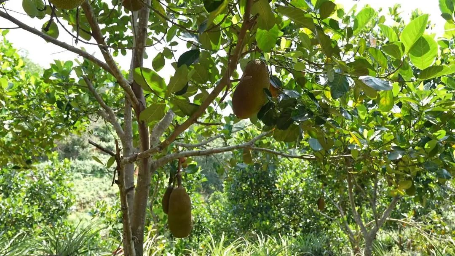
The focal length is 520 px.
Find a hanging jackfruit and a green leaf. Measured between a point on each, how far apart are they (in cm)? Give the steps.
Hanging jackfruit: at (251, 90), depth ≈ 245.9 cm
Green leaf: at (297, 16), depth ≈ 203.2 cm
Offset in the image plane ≈ 30.5 cm
Depth offset = 245.9 - 203.2 = 42.7 cm
Straight-line distance = sqrt(offset in the image plane^2 + depth offset^2) = sqrt(30.5^2 + 42.7^2) = 52.5 cm
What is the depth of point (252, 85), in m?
2.451
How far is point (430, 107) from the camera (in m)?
3.233
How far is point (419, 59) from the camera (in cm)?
229.0
